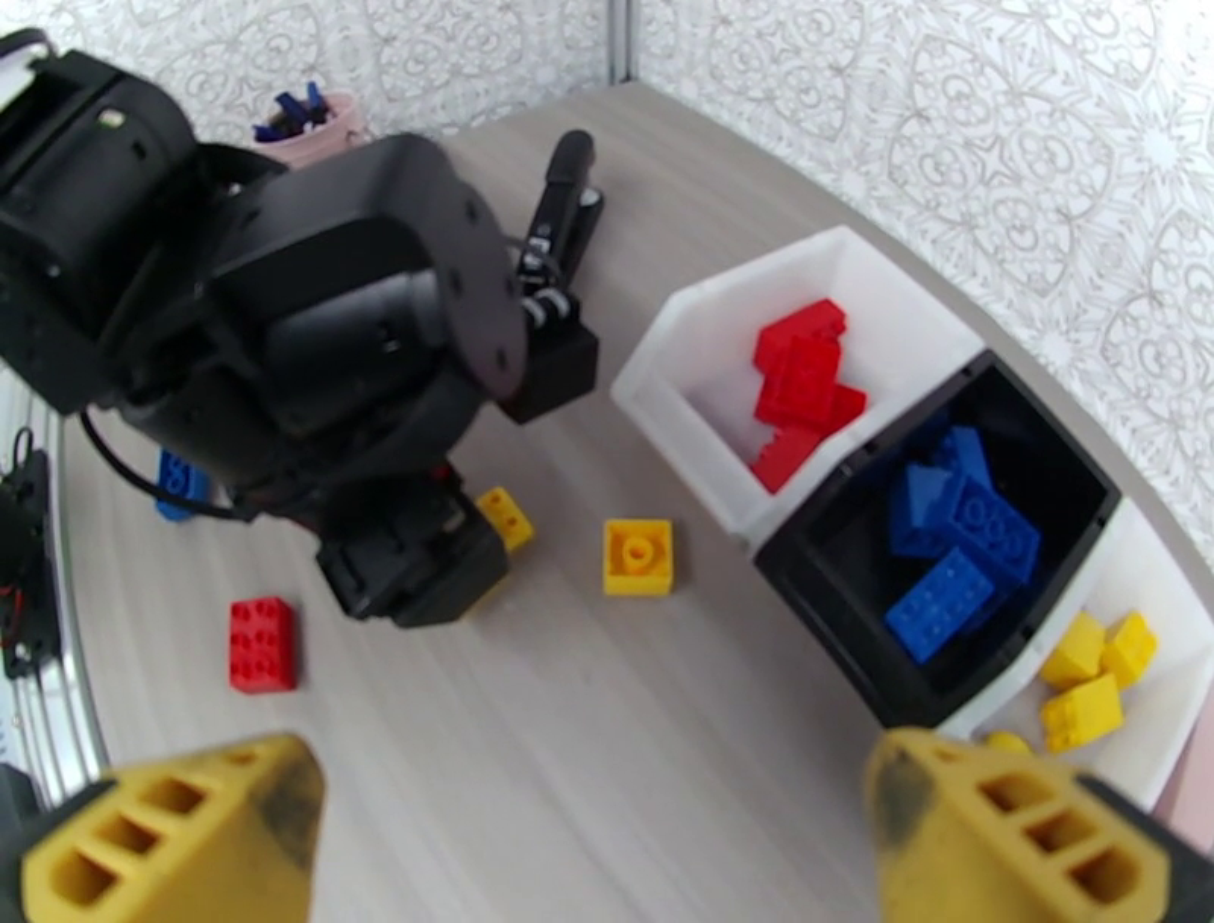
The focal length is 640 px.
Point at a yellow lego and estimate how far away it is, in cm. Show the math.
Position in the image: (638, 545)
Edges: (638, 519), (638, 595)
Span in the image = 595 - 519 = 76 px
Actual span: about 3.7 cm
Depth = focal length * actual span / span in the image = 640 * 3.7 / 76 = 31.2 cm
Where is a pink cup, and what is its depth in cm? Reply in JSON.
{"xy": [343, 132], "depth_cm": 40.2}
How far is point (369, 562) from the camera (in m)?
0.226
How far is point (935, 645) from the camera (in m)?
0.263
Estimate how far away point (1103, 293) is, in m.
0.348
